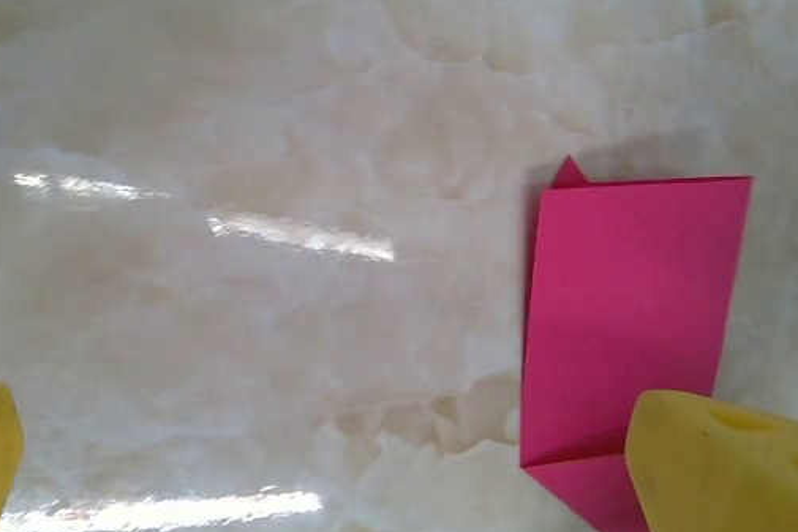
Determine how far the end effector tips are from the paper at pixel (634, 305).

17.5 cm.

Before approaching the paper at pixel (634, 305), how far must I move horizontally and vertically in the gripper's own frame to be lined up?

Right: 11.4 cm, then down: 6.5 cm.

